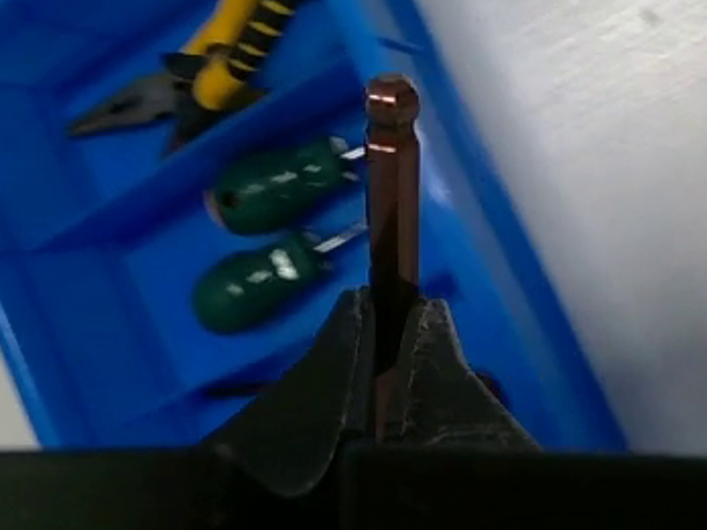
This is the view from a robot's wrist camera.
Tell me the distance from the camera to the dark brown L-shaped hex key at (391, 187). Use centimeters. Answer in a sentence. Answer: The depth is 12.5 cm.
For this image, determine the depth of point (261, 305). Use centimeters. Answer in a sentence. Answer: The depth is 34.2 cm.
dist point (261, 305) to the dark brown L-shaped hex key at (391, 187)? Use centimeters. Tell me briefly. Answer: Roughly 22.3 cm.
